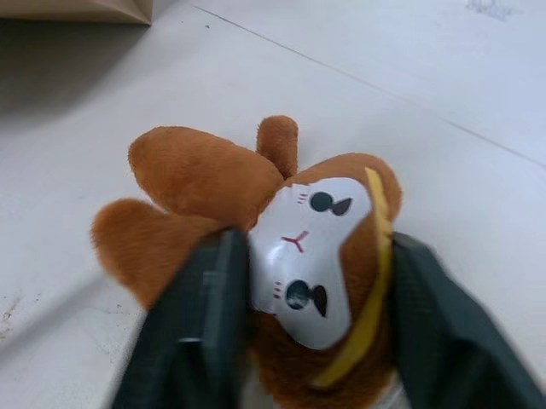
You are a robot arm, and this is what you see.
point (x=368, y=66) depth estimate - 18.7 cm
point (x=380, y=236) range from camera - 7.9 cm
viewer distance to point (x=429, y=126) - 16.2 cm
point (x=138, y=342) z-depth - 6.2 cm
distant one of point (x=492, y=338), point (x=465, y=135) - point (x=465, y=135)
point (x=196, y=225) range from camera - 9.6 cm
